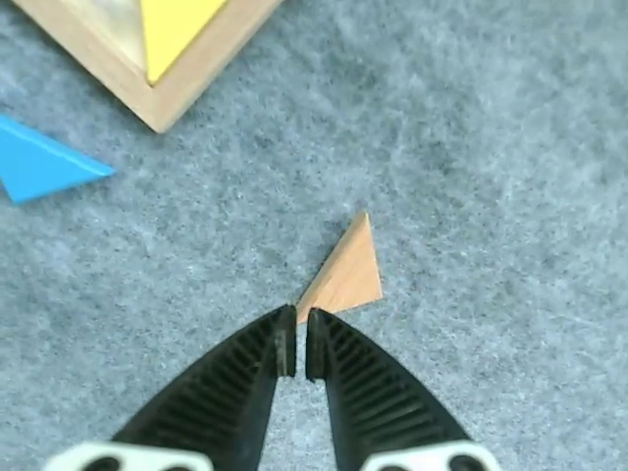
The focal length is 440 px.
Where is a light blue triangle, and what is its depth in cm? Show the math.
Location: (37, 166)
Edge pixels: (30, 200), (57, 142)
Apparent size = √((57 - 30)² + (200 - 142)²) = 64 px
Actual size ≈ 2.1 cm
Depth = focal length · actual size / apparent size = 440 · 2.1 / 64 = 14.4 cm
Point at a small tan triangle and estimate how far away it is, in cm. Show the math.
Location: (347, 284)
Edge pixels: (324, 262), (379, 299)
Apparent size = √((379 - 324)² + (299 - 262)²) = 66 px
Actual size ≈ 2.5 cm
Depth = focal length · actual size / apparent size = 440 · 2.5 / 66 = 16.7 cm
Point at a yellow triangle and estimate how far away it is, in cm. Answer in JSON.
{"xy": [173, 22], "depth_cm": 12.9}
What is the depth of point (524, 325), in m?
0.17
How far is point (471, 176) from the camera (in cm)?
15.4
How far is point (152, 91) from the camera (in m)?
0.14
